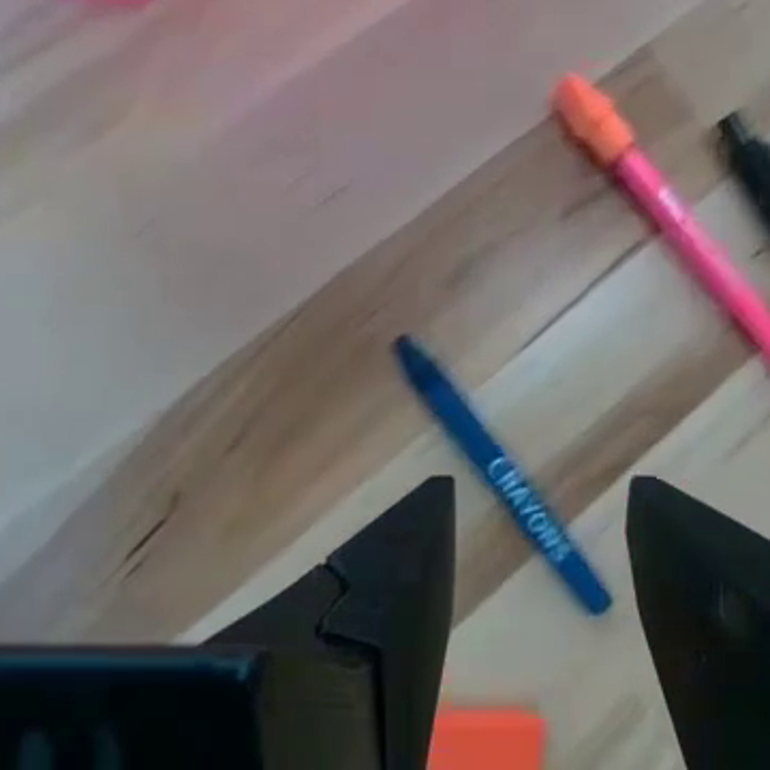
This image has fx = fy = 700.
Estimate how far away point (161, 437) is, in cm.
16.3
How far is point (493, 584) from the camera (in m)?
0.182
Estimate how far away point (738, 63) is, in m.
0.198
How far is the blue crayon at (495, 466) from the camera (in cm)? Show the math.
Real span ~ 9.0 cm
Endpoints: (398, 341), (606, 610)
Apparent span = sqrt((606 - 398)**2 + (610 - 341)**2) = 340 px
Depth = focal length * real span / apparent span = 700 * 9.0 / 340 = 18.5 cm
